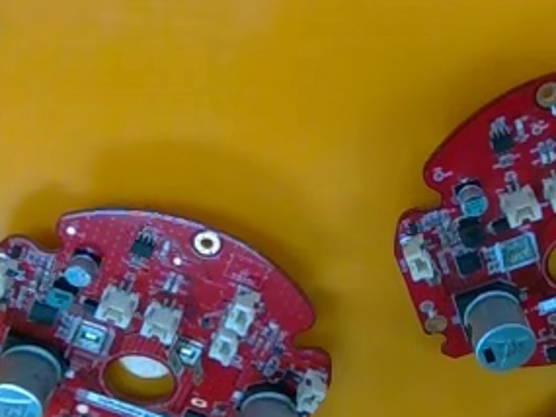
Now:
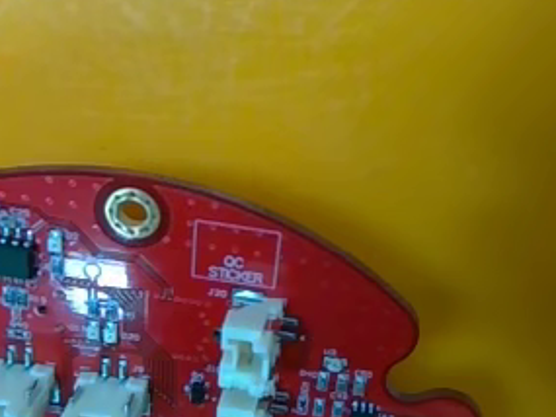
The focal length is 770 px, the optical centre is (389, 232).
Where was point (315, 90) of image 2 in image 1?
[283, 129]
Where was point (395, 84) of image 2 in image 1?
[323, 133]
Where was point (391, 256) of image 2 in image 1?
[307, 214]
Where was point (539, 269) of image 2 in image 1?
[379, 231]
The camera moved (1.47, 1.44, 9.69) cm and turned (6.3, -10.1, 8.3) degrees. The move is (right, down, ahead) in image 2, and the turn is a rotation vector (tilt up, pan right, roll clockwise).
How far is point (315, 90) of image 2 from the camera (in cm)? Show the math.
Same point in image 1: (283, 129)
Lens distortion: small
With the camera's turn undone = (283, 129) rotated by (-6.3, 10.1, -8.3) degrees = (412, 221)
Shift in y = 221 - 90 = 131 px
Pixels from centre = 221 - 232 = -11 px
Depth = (focal length × move down - pixels from centre × move ahead) / shift = (770 × 1.44 - (-11) × 9.69) / 131 = (1108.8 - (-106.59)) / 131 = 1215.39 / 131 = 9.3 cm
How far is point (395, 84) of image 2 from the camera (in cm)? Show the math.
Same point in image 1: (323, 133)
Lens distortion: small
With the camera's turn undone = (323, 133) rotated by (-6.3, 10.1, -8.3) degrees = (451, 219)
Shift in y = 219 - 84 = 135 px
Pixels from centre = 219 - 232 = -13 px
Depth = (focal length × move down - pixels from centre × move ahead) / shift = (770 × 1.44 - (-13) × 9.69) / 135 = (1108.8 - (-125.97)) / 135 = 1234.77 / 135 = 9.1 cm
